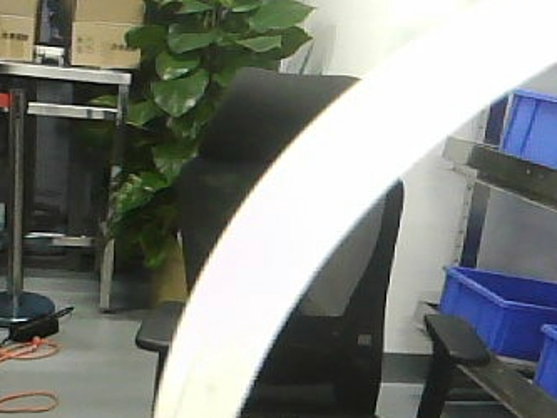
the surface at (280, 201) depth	0.08 m
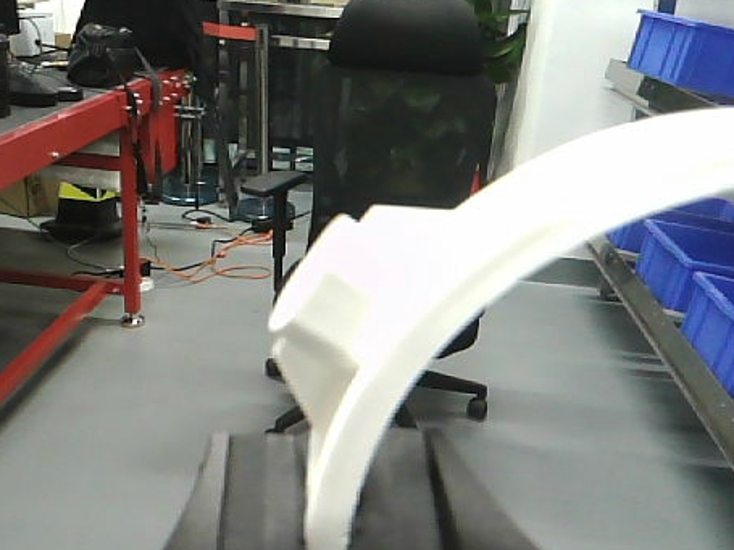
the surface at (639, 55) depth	2.34 m
